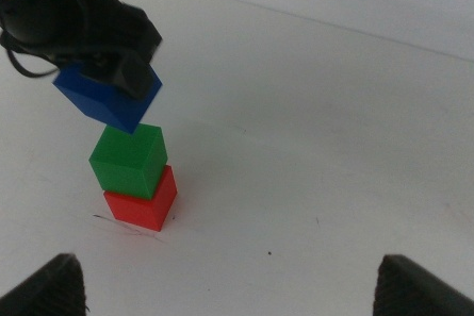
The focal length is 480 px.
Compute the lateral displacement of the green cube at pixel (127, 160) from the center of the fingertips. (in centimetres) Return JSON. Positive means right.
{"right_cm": -7.2}
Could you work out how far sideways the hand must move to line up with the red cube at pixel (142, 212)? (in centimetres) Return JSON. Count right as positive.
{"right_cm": -6.5}
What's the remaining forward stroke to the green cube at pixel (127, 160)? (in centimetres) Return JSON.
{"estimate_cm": 28.2}
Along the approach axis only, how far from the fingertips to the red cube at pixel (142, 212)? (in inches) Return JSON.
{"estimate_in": 12.2}
